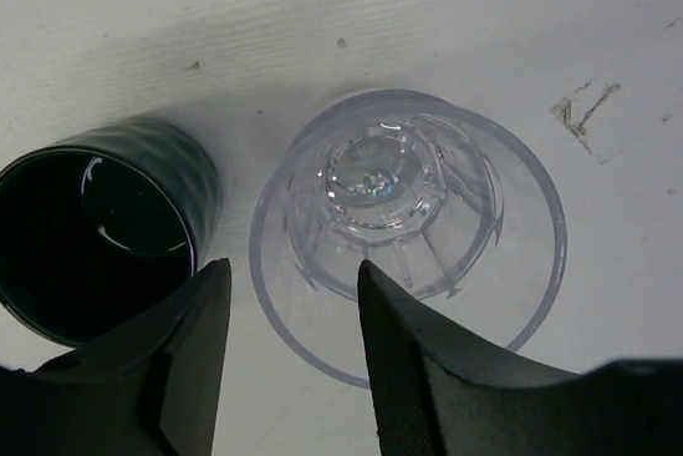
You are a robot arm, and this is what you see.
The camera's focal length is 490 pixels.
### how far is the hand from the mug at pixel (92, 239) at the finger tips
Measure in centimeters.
15.6 cm

